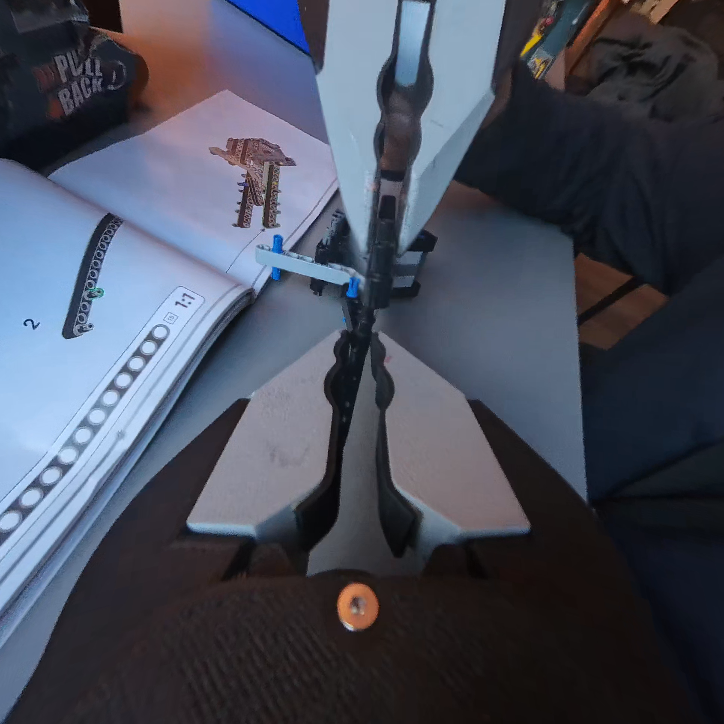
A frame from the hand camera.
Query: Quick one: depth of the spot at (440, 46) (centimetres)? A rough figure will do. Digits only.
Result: 12
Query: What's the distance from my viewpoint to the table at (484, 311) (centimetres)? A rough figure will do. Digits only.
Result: 28
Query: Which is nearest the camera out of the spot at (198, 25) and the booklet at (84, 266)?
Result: booklet at (84, 266)
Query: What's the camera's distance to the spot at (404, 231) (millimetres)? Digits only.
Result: 123
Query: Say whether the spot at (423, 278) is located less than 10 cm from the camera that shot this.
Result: No.
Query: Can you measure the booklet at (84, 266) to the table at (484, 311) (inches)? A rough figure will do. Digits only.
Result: 10
